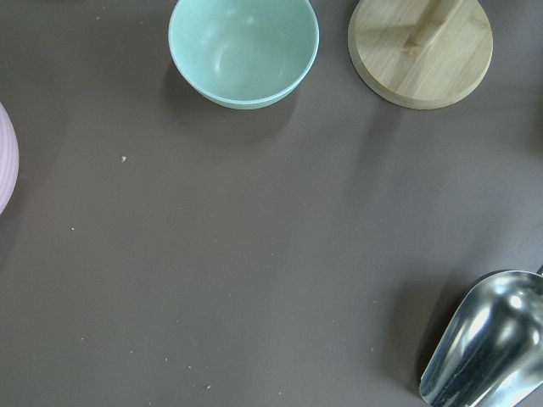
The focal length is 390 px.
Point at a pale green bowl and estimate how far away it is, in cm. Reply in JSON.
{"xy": [243, 52], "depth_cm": 39.8}
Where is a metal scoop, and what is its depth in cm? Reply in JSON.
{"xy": [485, 364], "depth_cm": 34.2}
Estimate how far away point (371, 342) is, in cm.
36.3
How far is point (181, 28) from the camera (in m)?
0.359
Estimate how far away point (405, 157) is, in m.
0.394
